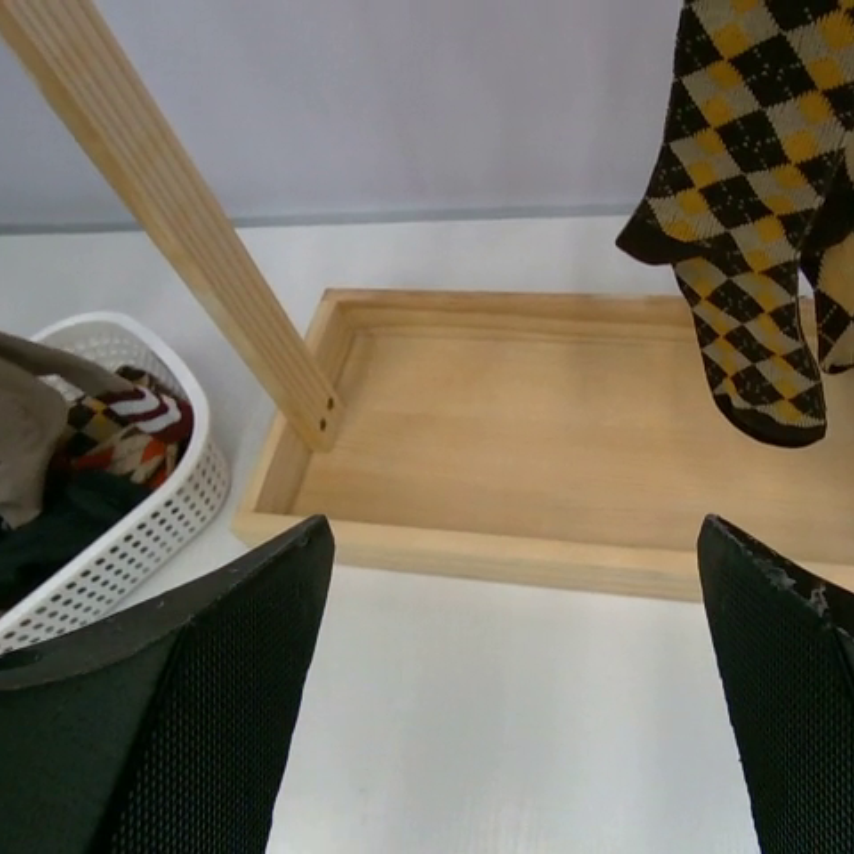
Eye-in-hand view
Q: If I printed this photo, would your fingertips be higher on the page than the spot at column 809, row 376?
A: No.
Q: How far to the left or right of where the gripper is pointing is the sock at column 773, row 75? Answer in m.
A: With respect to the gripper tips, the lateral displacement of the sock at column 773, row 75 is 0.09 m right.
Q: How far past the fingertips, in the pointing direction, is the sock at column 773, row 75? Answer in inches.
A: To be level with the sock at column 773, row 75, the gripper must still advance 7 in.
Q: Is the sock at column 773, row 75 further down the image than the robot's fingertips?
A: No.
